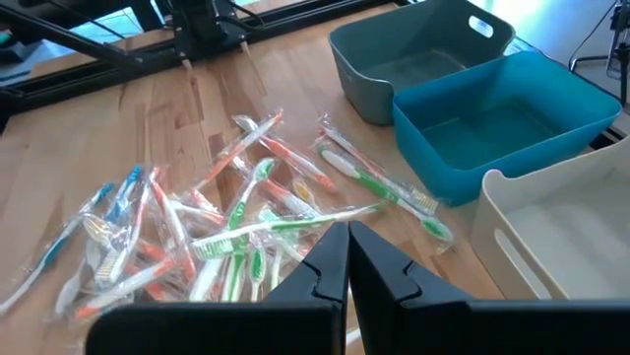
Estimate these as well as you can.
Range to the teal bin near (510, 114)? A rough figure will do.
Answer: 39 cm
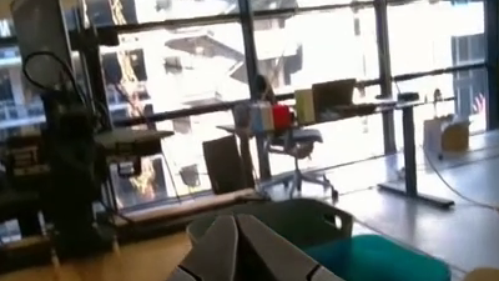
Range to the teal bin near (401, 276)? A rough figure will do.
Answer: 44 cm
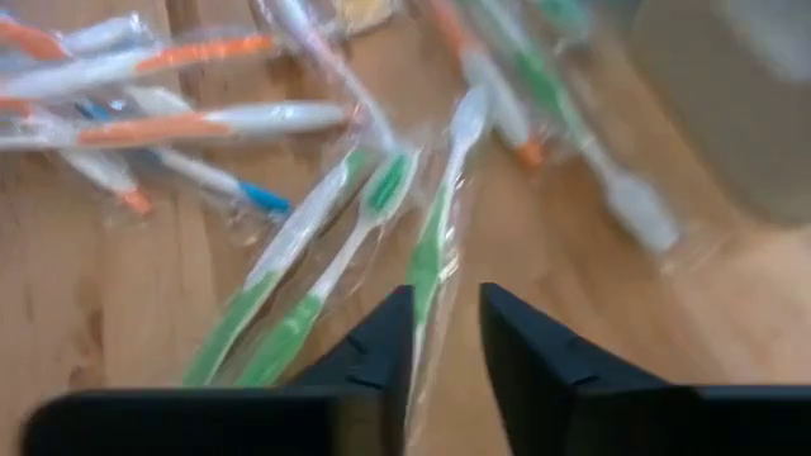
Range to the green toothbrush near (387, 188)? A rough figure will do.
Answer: 14 cm
